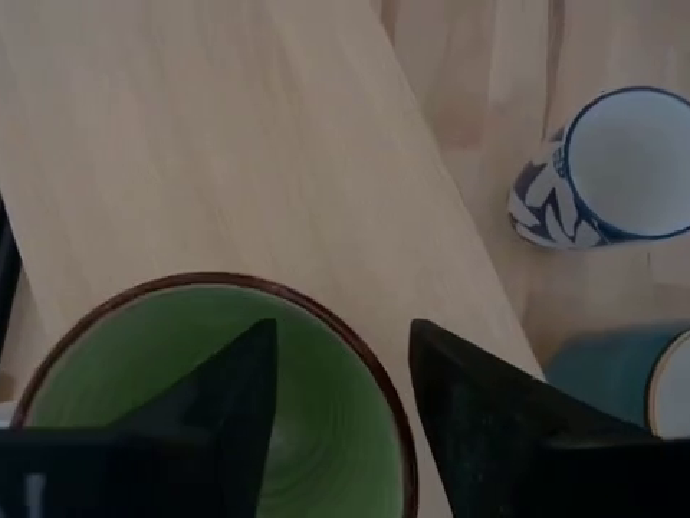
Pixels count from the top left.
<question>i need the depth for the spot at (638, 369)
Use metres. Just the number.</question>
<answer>0.245</answer>
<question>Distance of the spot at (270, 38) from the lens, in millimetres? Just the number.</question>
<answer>213</answer>
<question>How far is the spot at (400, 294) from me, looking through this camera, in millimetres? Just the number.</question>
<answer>198</answer>
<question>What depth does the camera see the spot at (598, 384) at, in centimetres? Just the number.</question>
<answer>27.8</answer>
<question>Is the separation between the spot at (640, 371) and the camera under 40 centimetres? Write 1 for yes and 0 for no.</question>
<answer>1</answer>
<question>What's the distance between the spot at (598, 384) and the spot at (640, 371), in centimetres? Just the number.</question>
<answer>3.9</answer>
